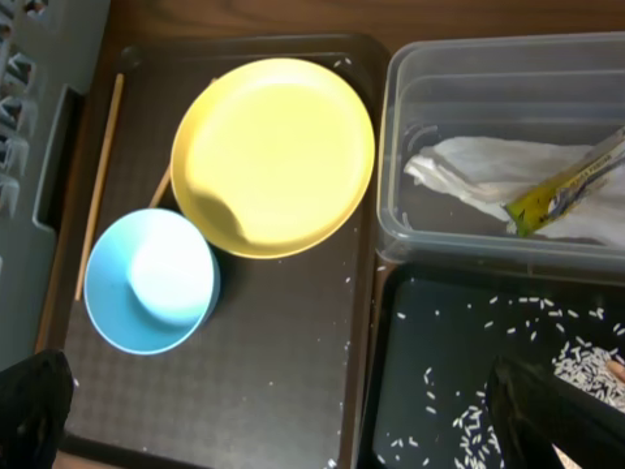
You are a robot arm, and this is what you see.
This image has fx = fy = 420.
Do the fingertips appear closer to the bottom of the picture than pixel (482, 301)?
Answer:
yep
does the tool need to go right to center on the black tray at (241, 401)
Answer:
nope
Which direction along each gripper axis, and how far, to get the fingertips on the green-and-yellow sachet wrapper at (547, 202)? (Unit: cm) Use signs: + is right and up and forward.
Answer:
(19.2, -3.3, 20.8)
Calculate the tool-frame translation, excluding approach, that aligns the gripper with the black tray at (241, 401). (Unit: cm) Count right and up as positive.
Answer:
(-2.9, -20.8)
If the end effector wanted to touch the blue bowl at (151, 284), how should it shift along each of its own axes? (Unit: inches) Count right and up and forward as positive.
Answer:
(-4.6, -5.4, 10.5)
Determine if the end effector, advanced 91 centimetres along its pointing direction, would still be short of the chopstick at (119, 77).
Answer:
nope
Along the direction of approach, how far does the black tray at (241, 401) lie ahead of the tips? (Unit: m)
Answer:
0.194
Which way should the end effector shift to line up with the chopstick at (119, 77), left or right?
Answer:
left
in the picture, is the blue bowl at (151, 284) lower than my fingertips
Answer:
nope
